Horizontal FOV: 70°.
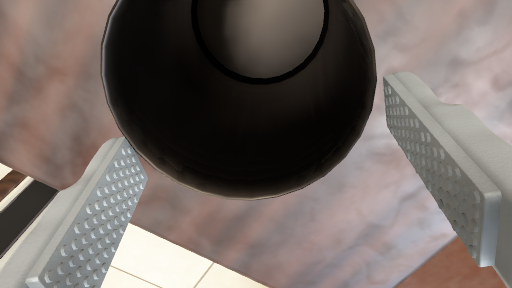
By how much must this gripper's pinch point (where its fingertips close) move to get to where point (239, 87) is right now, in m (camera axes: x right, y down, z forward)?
(-0.012, -0.034, 0.111)

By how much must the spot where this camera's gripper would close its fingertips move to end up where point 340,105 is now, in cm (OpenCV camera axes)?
(3.7, -1.2, 1.7)

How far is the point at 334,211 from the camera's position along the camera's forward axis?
13.06 inches

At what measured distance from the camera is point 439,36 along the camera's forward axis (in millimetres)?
251

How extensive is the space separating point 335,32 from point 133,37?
11.4cm

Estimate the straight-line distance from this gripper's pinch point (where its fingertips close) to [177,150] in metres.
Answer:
0.04

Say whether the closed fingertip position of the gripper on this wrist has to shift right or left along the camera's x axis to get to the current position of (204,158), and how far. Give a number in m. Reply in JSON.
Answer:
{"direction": "left", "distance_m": 0.024}

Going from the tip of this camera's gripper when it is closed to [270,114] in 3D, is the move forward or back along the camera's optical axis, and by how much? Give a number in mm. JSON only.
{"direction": "forward", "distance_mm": 74}

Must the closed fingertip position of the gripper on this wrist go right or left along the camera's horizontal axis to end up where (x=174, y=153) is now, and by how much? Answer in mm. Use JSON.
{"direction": "left", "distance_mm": 36}

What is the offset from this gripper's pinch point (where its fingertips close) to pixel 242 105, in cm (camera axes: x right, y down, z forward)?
(-0.9, -1.9, 8.6)

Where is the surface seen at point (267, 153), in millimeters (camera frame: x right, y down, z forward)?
(6, 5, 180)

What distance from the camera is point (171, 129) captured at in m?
0.17

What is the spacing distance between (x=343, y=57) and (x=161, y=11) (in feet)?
0.30

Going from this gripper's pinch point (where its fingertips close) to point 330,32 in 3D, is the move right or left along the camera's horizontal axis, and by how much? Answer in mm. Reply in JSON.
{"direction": "right", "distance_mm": 47}

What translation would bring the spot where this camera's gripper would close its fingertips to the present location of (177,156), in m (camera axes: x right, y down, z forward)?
(-0.035, 0.011, 0.016)

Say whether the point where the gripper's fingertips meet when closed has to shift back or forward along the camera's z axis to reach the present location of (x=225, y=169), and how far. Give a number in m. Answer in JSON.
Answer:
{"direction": "forward", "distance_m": 0.023}

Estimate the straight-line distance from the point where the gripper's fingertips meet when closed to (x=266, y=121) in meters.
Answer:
0.07

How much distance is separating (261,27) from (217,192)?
141 millimetres

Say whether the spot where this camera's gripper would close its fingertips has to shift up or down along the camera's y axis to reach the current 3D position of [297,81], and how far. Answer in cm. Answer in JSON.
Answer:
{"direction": "up", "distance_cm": 3.7}

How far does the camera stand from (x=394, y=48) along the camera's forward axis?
0.843 feet
